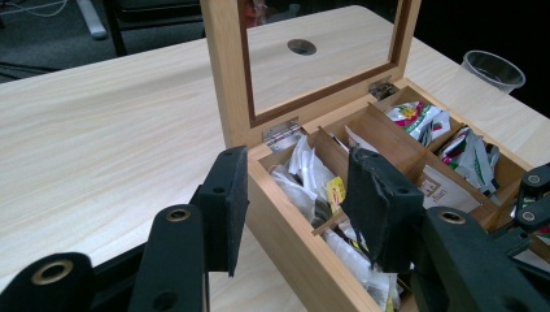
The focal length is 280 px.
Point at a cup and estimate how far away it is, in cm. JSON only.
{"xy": [498, 73], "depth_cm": 34.3}
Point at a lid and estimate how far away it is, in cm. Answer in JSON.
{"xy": [319, 55], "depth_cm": 23.5}
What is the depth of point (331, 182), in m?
0.221
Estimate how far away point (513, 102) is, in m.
0.461
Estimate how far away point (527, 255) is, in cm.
21.1
